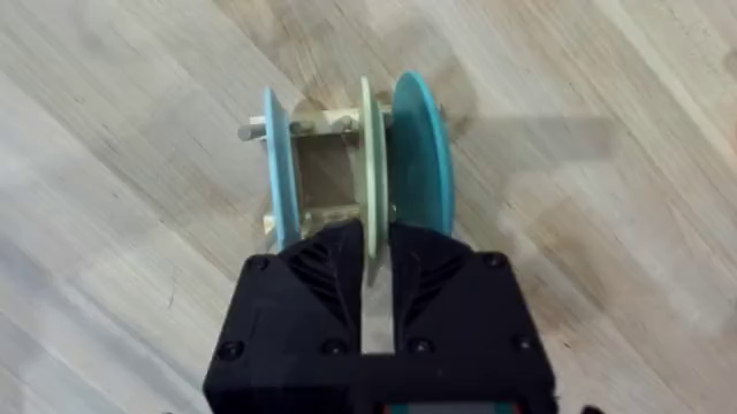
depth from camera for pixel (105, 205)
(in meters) The camera is 0.305 m from pixel (105, 205).
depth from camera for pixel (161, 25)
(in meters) The camera is 0.280 m from pixel (161, 25).
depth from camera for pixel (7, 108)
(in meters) The camera is 0.291 m from pixel (7, 108).
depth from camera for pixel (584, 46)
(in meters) The camera is 0.282 m from pixel (584, 46).
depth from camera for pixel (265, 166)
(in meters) The camera is 0.299 m from pixel (265, 166).
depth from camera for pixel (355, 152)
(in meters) The camera is 0.297 m from pixel (355, 152).
